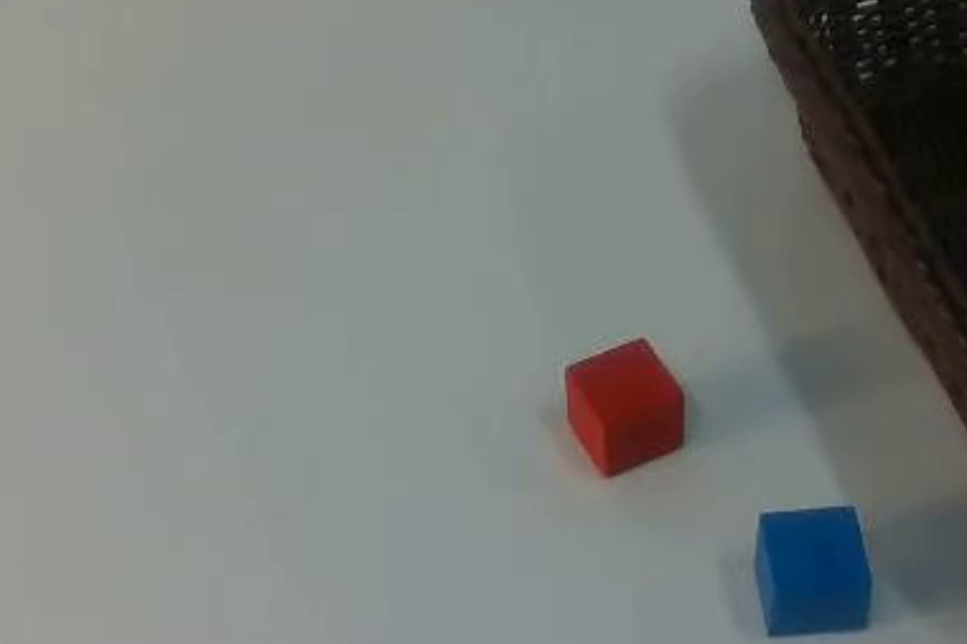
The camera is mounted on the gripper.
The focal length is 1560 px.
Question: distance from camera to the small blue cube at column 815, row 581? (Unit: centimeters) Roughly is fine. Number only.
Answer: 45

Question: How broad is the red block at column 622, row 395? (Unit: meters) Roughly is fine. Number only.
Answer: 0.04

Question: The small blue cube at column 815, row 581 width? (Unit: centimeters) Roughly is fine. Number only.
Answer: 3

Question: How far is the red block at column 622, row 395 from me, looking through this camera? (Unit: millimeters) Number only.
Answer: 498

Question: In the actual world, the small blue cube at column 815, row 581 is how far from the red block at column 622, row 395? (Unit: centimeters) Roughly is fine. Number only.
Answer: 9

